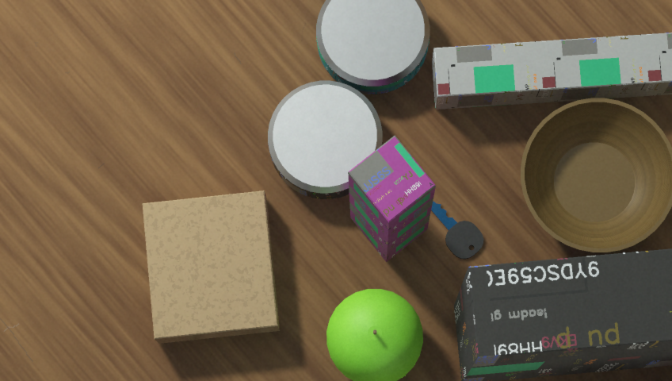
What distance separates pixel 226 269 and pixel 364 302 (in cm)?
10.6

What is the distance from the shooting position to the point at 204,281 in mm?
1434

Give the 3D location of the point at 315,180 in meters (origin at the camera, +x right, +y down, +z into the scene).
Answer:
(-0.015, -0.007, 1.446)

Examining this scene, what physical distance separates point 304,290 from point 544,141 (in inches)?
8.26

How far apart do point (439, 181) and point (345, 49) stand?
12.2 centimetres

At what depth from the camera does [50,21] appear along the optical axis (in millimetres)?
1506

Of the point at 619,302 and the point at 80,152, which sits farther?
the point at 80,152

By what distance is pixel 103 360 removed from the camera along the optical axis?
146.0 centimetres

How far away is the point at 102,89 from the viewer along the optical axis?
1.50 m

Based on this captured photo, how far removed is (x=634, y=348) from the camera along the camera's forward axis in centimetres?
126.8

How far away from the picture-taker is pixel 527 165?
4.759 ft

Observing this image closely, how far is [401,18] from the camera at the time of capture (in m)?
1.47

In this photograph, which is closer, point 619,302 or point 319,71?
point 619,302

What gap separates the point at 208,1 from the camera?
150.6 cm

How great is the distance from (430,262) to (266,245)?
126 millimetres

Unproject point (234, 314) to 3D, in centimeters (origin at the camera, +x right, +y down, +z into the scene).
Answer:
(-7.4, 9.0, 142.9)
